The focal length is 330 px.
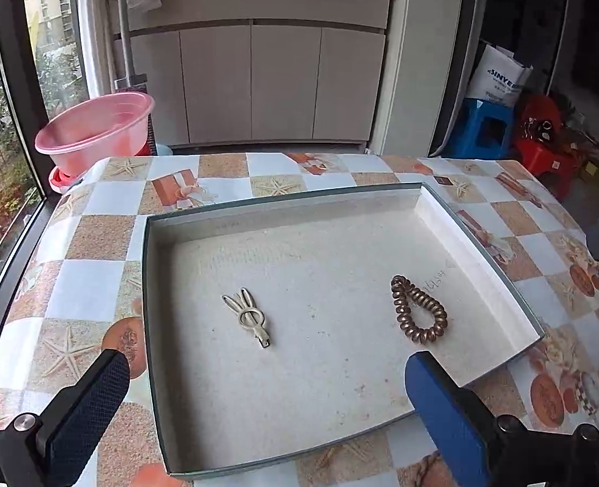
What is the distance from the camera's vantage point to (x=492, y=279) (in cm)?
27.1

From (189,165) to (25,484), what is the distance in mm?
401

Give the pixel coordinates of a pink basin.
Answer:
[96, 131]

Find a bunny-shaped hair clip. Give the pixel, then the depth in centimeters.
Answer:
[250, 318], 24.0 centimeters

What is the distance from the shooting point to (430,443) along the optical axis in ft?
0.600

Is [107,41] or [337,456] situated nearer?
[337,456]

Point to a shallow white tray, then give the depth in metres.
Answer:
(208, 425), 0.179 metres

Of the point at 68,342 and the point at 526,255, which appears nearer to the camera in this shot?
the point at 68,342

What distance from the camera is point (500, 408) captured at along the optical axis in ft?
0.659

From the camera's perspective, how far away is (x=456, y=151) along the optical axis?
1583mm

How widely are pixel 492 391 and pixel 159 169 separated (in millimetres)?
427

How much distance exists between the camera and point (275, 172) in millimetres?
401

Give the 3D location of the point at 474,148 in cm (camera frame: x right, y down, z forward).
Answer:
(93.0, -50.2, 152.5)

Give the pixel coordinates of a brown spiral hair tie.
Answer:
[418,303]

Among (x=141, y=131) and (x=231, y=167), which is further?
(x=141, y=131)

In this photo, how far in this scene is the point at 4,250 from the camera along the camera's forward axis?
679 millimetres

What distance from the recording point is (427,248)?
32.1 cm

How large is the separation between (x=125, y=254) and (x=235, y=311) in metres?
0.122

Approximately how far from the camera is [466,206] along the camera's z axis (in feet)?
1.289

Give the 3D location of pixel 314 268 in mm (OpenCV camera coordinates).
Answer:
(13, 22, 284)

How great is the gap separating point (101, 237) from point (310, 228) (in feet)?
0.680
